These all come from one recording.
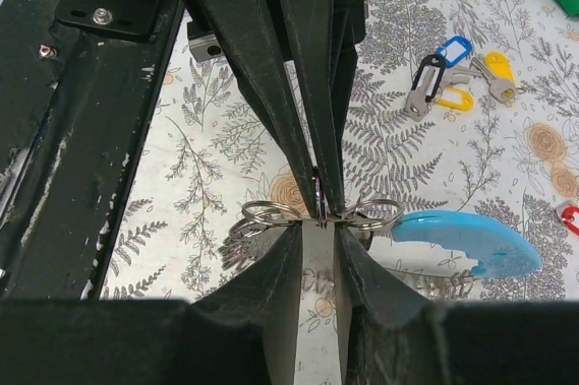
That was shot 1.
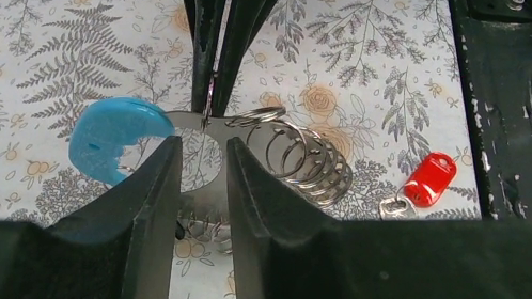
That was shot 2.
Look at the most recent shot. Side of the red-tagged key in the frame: right.
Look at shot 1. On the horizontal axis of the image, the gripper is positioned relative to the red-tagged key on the left.
